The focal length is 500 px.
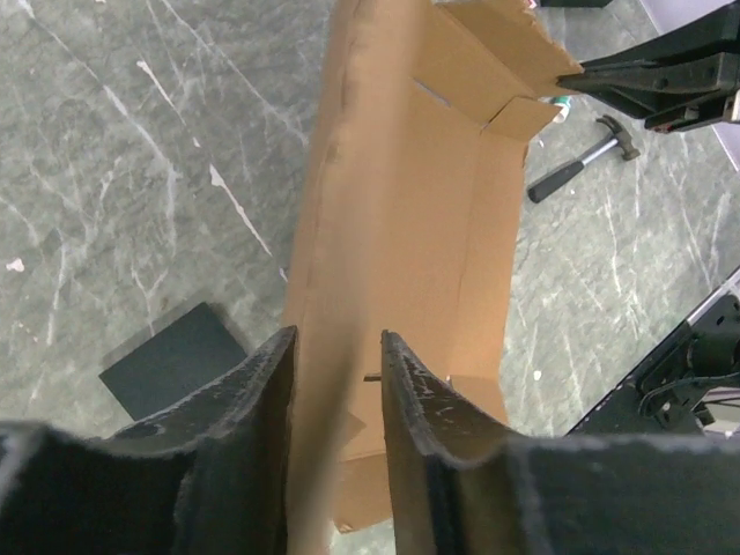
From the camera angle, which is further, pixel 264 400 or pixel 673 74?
pixel 673 74

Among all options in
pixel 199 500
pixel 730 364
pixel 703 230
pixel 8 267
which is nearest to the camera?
pixel 199 500

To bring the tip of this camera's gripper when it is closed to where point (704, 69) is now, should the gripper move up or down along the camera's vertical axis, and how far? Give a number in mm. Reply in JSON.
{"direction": "up", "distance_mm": 155}

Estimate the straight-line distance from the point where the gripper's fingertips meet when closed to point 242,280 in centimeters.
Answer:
32.5

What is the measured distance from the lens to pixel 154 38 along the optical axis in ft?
1.496

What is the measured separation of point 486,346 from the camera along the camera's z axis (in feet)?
1.577

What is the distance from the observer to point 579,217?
1.930 feet

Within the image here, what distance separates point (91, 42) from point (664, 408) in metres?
0.708

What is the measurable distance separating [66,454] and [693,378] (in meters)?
0.683

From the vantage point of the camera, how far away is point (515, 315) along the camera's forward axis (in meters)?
0.543

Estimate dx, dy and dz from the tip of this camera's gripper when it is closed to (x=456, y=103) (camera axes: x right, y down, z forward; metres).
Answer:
(0.083, -0.168, 0.282)

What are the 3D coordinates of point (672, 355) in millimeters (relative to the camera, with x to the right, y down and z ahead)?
(361, 93, 598)

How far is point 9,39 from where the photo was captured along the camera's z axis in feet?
1.367

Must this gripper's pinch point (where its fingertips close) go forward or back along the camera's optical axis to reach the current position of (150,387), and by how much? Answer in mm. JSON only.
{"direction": "forward", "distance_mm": 249}

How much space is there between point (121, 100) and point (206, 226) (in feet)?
0.441

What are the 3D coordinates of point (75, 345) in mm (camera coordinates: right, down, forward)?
(-243, 56, 405)

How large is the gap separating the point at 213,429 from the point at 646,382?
0.625 meters

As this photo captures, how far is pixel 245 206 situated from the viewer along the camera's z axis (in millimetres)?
464

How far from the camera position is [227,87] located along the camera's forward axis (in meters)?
0.472

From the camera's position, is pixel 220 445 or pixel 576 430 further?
pixel 576 430

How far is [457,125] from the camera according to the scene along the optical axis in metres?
0.442

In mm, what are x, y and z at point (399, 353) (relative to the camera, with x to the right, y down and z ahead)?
(7, 18, 120)

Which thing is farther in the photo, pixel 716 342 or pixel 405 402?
pixel 716 342

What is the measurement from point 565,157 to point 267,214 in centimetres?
35.9

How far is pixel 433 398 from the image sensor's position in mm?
92

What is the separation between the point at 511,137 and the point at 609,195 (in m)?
0.202

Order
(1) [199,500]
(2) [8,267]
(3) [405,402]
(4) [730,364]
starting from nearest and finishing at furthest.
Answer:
(1) [199,500] < (3) [405,402] < (2) [8,267] < (4) [730,364]
